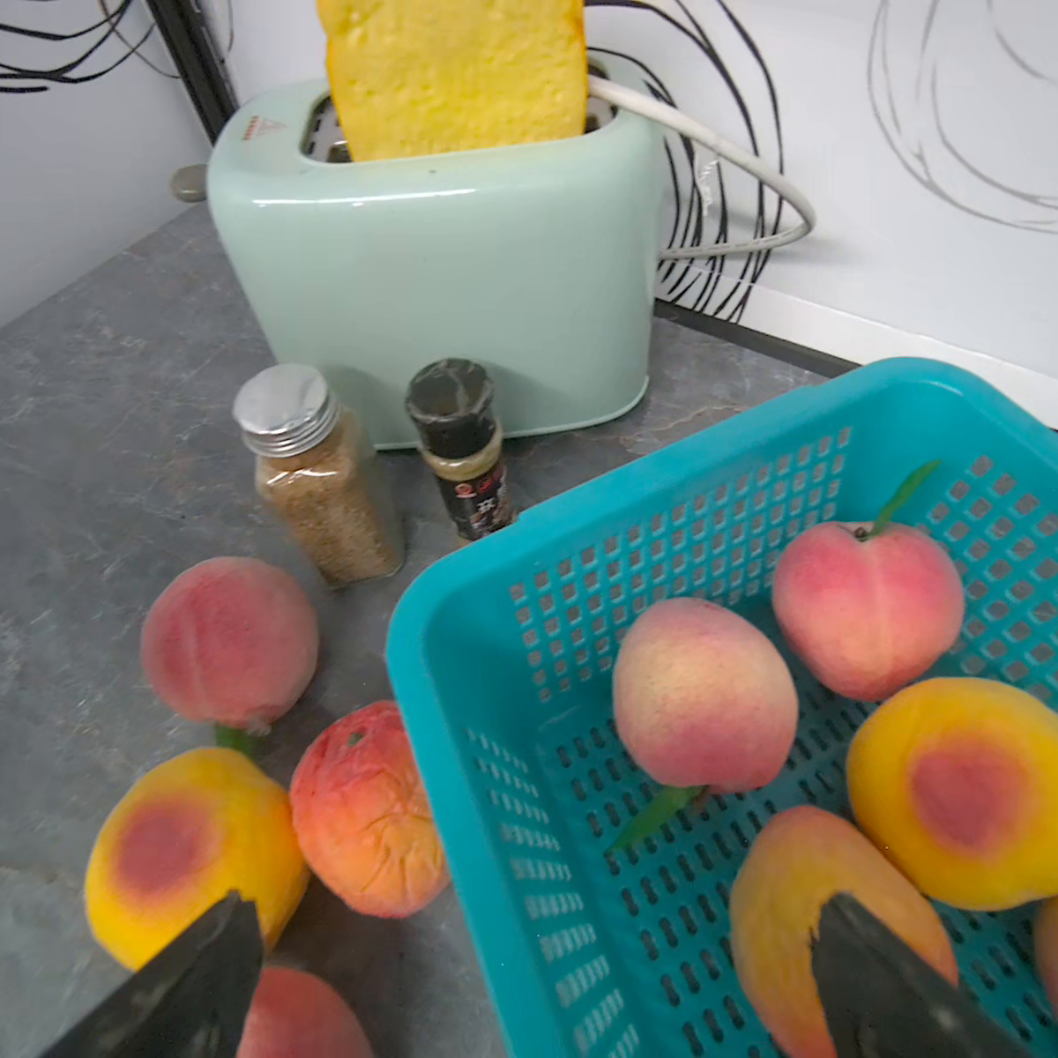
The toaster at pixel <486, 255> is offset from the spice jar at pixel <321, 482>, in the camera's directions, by 3.0 inches right, 4.0 inches up and 0.3 inches forward.
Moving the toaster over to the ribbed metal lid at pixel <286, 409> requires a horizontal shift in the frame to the left.
